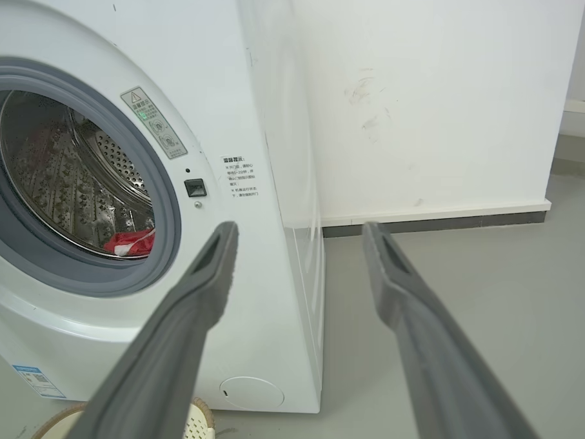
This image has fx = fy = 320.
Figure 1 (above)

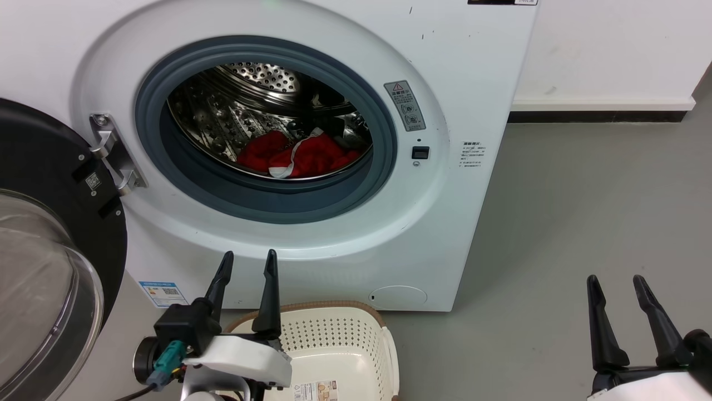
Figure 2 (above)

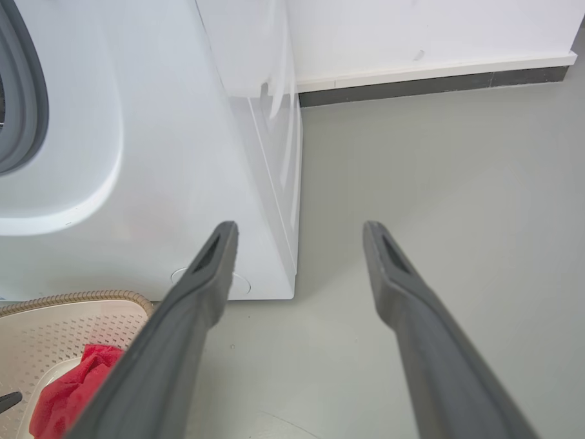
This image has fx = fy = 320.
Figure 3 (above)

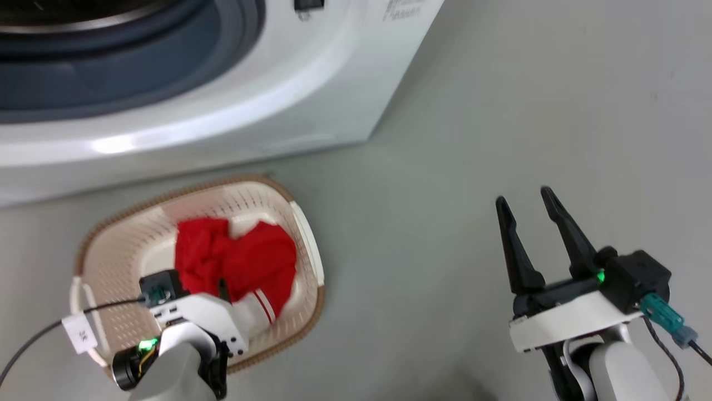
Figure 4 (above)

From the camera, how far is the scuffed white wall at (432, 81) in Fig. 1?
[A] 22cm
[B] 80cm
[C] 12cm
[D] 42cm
B
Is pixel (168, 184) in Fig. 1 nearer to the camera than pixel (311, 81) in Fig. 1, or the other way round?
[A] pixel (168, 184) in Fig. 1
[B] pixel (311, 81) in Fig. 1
A
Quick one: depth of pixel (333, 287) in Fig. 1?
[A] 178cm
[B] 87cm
B
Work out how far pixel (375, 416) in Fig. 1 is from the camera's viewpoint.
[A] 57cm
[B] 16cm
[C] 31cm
A
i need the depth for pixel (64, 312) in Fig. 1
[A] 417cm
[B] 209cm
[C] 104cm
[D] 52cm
D
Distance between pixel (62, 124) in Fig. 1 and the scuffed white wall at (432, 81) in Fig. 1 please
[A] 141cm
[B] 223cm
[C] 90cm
C
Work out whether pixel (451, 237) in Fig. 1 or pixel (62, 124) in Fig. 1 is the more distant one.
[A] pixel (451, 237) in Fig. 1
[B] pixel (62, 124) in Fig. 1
A
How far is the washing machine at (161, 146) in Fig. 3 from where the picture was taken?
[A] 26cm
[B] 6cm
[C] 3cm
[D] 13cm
A
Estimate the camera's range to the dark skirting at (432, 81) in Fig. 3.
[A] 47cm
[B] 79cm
B
